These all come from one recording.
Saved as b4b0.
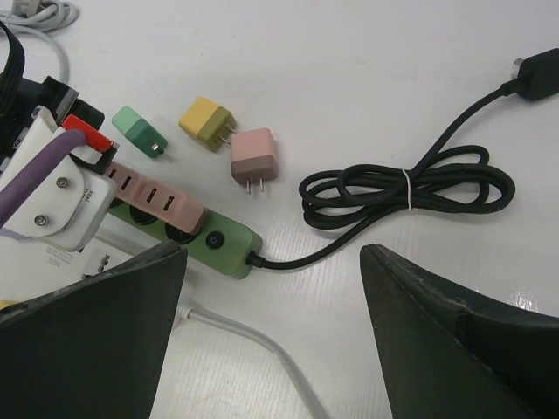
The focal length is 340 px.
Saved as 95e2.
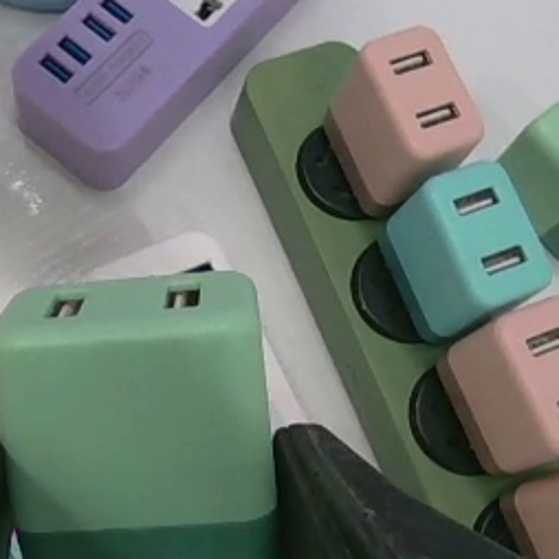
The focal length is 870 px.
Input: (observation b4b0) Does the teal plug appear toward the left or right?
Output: left
